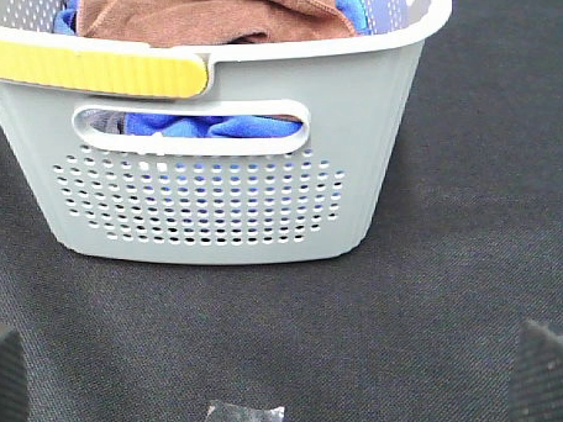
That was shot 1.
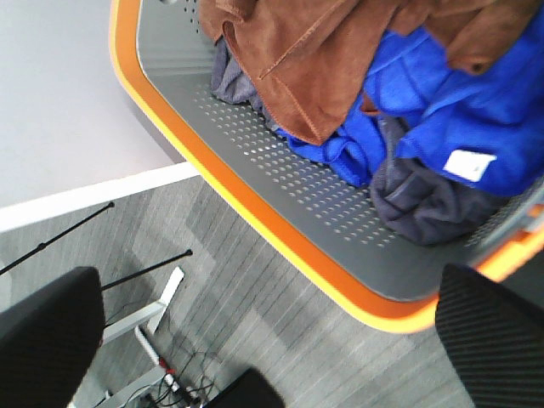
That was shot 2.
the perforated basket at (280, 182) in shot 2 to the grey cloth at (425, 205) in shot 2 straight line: 12.2 centimeters
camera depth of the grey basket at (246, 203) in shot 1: 36.6 centimeters
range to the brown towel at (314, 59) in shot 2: 35.9 centimeters
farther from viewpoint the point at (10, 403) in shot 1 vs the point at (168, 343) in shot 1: the point at (168, 343) in shot 1
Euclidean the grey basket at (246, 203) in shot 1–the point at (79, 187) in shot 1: 9.9 centimeters
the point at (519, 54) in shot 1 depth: 59.5 centimeters
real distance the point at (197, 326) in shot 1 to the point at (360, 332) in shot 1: 10.6 centimeters
